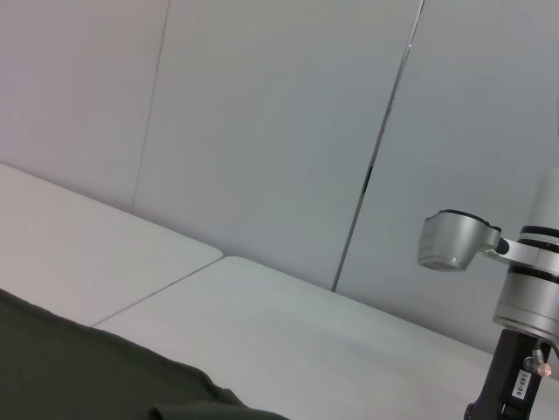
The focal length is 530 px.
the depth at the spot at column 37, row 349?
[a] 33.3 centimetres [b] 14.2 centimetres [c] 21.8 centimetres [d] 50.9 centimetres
[d]
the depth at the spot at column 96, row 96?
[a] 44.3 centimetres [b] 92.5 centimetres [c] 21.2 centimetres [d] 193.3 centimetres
[b]
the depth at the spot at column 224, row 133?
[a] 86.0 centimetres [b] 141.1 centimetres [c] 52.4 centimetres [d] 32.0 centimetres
[a]
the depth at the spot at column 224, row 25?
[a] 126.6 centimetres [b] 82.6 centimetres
[b]
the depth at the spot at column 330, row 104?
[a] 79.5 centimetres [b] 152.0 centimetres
[a]
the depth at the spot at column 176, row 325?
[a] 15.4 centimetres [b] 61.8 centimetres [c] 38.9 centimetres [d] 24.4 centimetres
[b]
